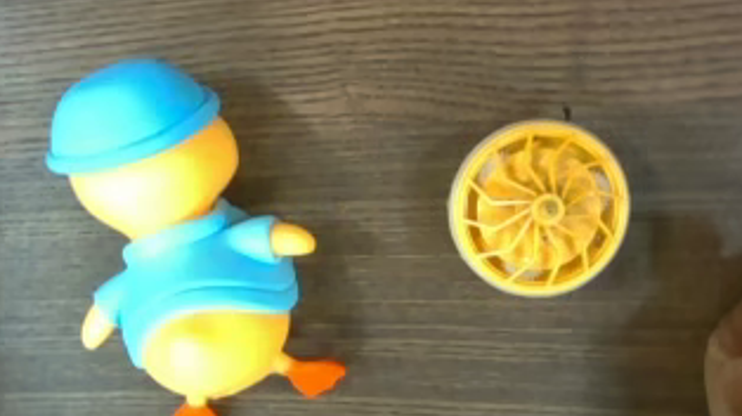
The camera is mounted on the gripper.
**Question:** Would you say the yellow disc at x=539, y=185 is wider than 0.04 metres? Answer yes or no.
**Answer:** yes

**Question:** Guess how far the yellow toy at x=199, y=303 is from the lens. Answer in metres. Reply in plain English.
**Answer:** The yellow toy at x=199, y=303 appears at a camera distance of 0.215 metres.

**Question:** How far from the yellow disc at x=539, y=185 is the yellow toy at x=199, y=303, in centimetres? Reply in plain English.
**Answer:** Taking depth into account, the yellow toy at x=199, y=303 and the yellow disc at x=539, y=185 are 10.4 centimetres apart.

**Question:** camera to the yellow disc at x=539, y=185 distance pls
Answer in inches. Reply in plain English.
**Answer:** Along the camera's viewing axis, the yellow disc at x=539, y=185 is 8.7 inches out.

